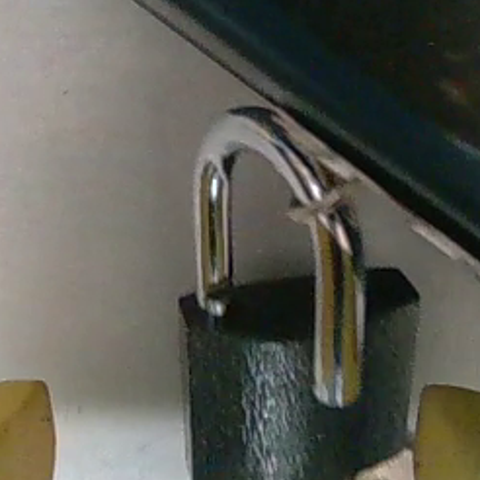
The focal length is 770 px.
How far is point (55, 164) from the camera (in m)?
0.12
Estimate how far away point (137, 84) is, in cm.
11.6
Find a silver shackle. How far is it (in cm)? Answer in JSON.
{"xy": [256, 129], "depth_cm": 8.2}
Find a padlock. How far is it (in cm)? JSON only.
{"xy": [299, 363], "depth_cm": 9.8}
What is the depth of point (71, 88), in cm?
11.6
